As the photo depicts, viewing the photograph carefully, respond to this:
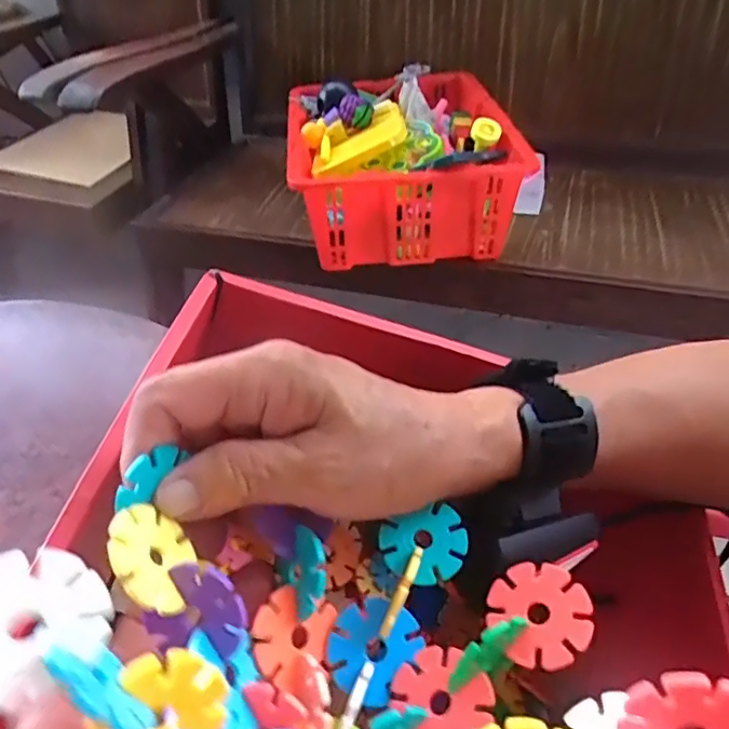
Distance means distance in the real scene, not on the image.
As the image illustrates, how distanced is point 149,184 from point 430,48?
0.58 m

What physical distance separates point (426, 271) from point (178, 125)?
0.56 meters

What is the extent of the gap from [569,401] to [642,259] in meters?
0.75

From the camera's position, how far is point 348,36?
1144mm

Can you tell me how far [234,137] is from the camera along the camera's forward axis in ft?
4.40

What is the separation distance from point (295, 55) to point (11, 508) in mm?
1037

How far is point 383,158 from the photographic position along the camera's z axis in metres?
0.89

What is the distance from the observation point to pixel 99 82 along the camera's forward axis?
960mm

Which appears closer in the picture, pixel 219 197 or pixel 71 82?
pixel 71 82

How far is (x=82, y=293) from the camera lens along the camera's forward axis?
142.4 cm

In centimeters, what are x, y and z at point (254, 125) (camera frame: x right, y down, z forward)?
(-23.1, -50.0, 128.4)

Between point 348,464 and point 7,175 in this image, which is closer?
point 348,464

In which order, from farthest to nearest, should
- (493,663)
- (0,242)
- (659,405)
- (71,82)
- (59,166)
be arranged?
(0,242) > (59,166) > (71,82) > (659,405) > (493,663)

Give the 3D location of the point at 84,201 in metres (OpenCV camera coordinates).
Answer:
(-0.549, -0.320, 1.197)

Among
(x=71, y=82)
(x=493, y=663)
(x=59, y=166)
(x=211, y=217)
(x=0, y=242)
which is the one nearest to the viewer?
(x=493, y=663)

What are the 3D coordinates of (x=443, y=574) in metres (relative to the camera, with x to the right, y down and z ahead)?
(0.028, 0.075, 0.218)

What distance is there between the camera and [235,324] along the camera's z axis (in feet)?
0.99

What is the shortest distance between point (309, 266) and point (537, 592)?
82.0 centimetres

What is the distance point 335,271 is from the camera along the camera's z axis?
0.92m

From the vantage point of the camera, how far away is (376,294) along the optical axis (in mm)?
962

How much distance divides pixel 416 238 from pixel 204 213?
437 millimetres

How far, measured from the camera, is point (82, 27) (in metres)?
1.36

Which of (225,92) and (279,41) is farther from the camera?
(225,92)
